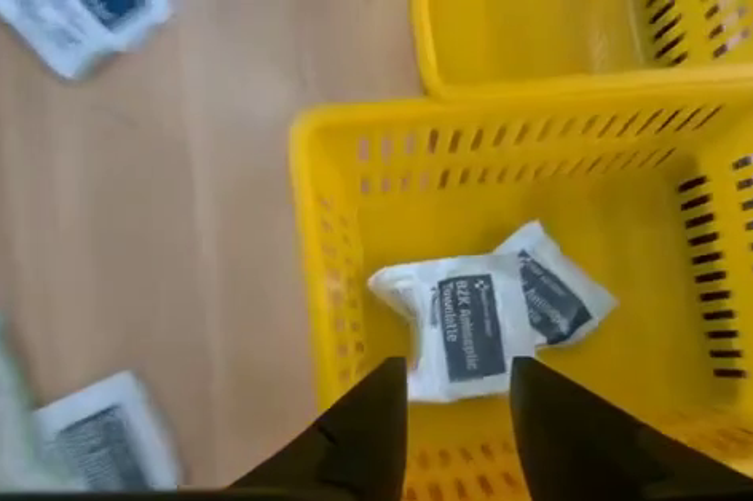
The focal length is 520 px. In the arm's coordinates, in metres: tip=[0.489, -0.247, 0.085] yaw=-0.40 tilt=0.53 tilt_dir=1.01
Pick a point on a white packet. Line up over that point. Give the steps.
White packet: at (571, 302)
Going straight down, the gripper lands at: (433, 374)
Gap right in the image: about 0.050 m
Gap up in the image: about 0.025 m
Image right, in the arm's axes = (cos(yaw), sin(yaw)) = (cos(-0.40), sin(-0.40)) = (0.921, -0.389)
Image up, in the arm's axes = (-sin(yaw), cos(yaw)) = (0.389, 0.921)
Move = gap right * image right + gap up * image up = 0.050 * (0.921, -0.389) + 0.025 * (0.389, 0.921) = (0.056, 0.004) m
Goal = tip + move = (0.489, -0.247) + (0.056, 0.004) = (0.545, -0.243) m
Length of the move = sqrt(0.056^2 + 0.004^2) = 0.056 m
Lined up already (within 0.02 m)? 0.056 >= 0.02, so no
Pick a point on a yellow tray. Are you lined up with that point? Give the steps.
Yellow tray: at (500, 47)
Going straight down, the gripper lands at: (433, 374)
Gap right in the image: about 0.028 m
Gap up in the image: about 0.127 m
Image right, in the arm's axes = (cos(yaw), sin(yaw)) = (cos(-0.40), sin(-0.40)) = (0.921, -0.389)
Image up, in the arm's axes = (-sin(yaw), cos(yaw)) = (0.389, 0.921)
Move = gap right * image right + gap up * image up = 0.028 * (0.921, -0.389) + 0.127 * (0.389, 0.921) = (0.075, 0.106) m
Goal = tip + move = (0.489, -0.247) + (0.075, 0.106) = (0.564, -0.141) m
Length of the move = sqrt(0.075^2 + 0.106^2) = 0.130 m
Lined up (within 0.02 m)? 0.130 >= 0.02, so no
